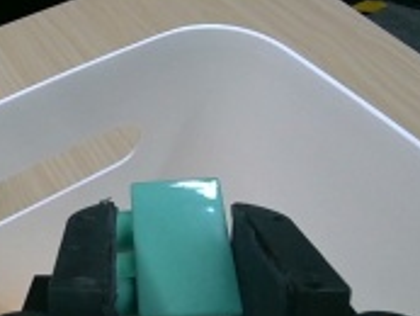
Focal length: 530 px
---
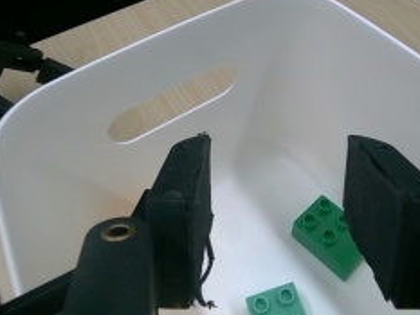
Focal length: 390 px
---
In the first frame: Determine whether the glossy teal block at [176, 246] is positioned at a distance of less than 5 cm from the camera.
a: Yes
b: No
b
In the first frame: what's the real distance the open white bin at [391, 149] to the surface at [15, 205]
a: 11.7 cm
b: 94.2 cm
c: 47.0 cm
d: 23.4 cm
d
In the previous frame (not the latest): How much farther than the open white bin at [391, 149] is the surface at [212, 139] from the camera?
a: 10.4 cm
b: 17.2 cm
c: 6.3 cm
c
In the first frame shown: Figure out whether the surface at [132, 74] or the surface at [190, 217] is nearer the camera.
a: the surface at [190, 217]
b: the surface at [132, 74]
a
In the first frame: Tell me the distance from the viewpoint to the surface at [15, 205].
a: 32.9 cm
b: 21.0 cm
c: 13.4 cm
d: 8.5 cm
a
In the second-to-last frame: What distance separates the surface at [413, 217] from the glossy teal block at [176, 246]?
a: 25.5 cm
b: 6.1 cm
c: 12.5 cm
c
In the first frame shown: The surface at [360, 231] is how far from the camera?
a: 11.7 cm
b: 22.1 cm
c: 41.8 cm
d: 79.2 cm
b
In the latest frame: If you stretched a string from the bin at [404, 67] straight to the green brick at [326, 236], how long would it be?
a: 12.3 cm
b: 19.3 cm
a
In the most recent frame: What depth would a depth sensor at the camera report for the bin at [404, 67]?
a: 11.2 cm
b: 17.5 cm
b
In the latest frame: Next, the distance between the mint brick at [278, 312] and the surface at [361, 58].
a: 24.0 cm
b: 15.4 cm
b
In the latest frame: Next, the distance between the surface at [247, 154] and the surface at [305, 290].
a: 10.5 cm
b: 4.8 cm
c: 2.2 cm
a
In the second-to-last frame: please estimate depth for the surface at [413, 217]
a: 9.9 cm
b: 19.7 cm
b
